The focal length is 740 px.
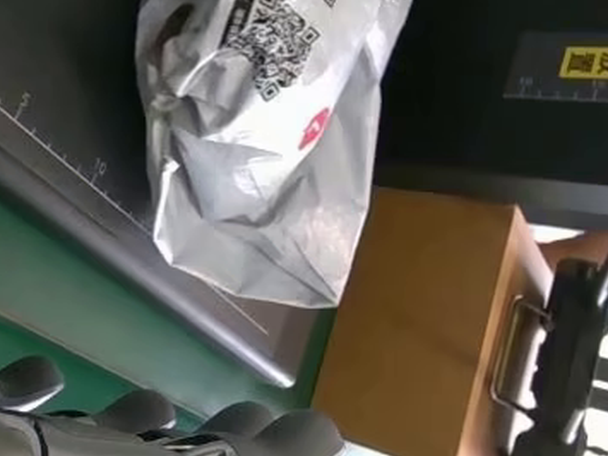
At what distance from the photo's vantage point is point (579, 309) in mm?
636

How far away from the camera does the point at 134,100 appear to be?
314 mm

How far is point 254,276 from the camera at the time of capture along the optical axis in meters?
0.333

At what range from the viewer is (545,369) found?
2.072 ft

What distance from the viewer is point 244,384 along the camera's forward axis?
1.662 ft
